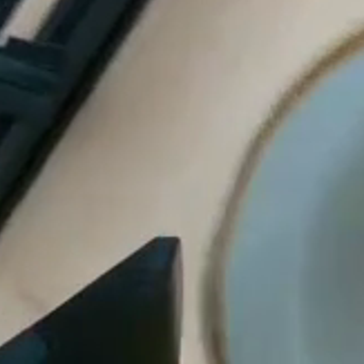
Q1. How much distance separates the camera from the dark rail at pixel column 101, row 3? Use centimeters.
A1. 24.6 centimeters

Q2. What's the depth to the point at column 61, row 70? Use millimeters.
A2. 242 millimeters

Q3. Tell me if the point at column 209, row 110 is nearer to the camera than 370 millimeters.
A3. Yes

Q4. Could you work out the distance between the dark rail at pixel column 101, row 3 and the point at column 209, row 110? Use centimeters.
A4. 5.2 centimeters

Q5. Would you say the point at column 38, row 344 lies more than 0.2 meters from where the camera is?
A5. No

